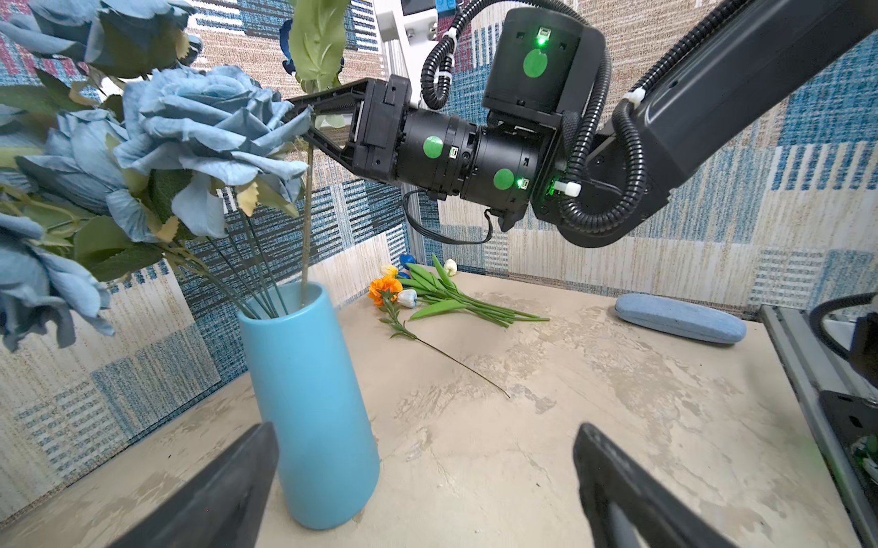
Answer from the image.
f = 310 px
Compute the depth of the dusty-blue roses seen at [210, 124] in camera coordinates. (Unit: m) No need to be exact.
The depth is 0.16 m.
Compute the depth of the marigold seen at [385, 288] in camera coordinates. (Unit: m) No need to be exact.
The depth is 0.68 m.
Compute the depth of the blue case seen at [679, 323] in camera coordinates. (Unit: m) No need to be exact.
The depth is 0.47 m.
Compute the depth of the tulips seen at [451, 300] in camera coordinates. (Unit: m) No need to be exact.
The depth is 0.63 m.
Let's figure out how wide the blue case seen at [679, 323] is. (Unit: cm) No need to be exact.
My estimate is 5 cm.
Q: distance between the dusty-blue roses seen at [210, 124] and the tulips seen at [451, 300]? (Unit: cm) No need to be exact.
About 52 cm.
